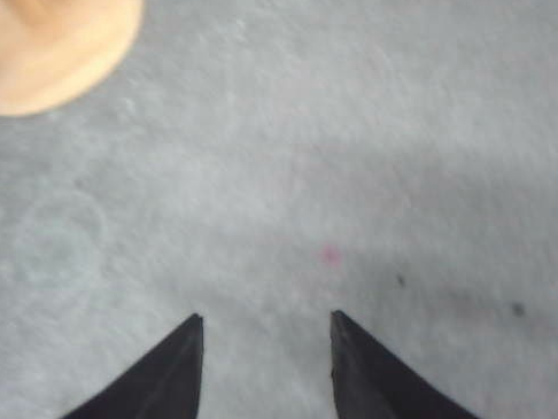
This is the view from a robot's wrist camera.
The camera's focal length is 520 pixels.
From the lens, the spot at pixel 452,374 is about 23.7 centimetres away.
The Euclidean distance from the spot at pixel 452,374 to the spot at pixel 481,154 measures 11.4 centimetres.
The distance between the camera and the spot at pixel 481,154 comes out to 27.5 centimetres.
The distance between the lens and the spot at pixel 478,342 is 24.1 centimetres.
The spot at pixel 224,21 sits 33.9 centimetres from the camera.
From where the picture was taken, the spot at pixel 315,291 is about 26.2 centimetres away.
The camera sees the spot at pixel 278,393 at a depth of 24.6 centimetres.
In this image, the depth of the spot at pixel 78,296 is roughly 28.2 centimetres.
